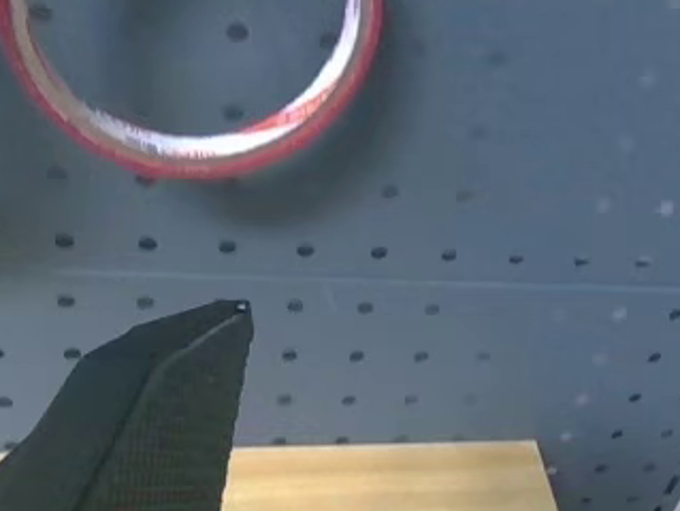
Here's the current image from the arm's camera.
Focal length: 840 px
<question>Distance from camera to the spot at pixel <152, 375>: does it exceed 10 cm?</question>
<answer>no</answer>
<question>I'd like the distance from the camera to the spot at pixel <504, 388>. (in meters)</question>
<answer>approximately 0.324 m</answer>
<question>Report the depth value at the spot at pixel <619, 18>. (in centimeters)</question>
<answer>approximately 22.1 cm</answer>
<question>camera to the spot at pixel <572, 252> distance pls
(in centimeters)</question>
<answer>approximately 27.9 cm</answer>
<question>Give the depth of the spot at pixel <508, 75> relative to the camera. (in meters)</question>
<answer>approximately 0.230 m</answer>
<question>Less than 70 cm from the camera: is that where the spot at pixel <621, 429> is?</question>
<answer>yes</answer>
